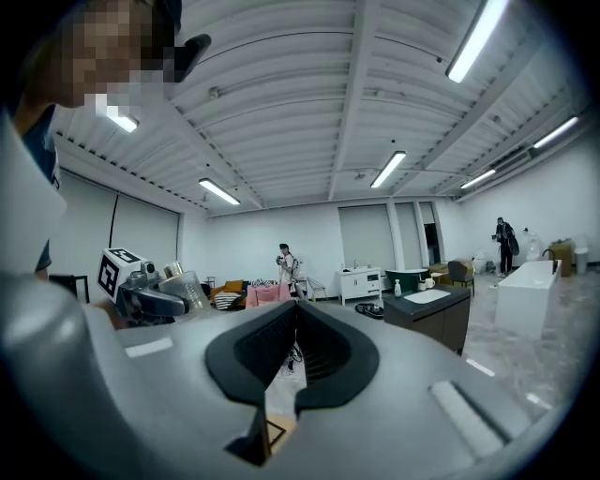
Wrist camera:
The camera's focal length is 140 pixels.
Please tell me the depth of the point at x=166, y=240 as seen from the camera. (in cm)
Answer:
295.2 centimetres.
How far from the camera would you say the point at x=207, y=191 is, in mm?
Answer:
I'd say 3025 millimetres.
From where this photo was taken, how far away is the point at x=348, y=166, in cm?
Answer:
Depth: 254.4 centimetres.
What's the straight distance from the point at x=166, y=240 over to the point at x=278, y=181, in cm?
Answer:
Best guess: 331.5 centimetres.
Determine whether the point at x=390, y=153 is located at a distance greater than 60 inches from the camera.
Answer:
Yes.
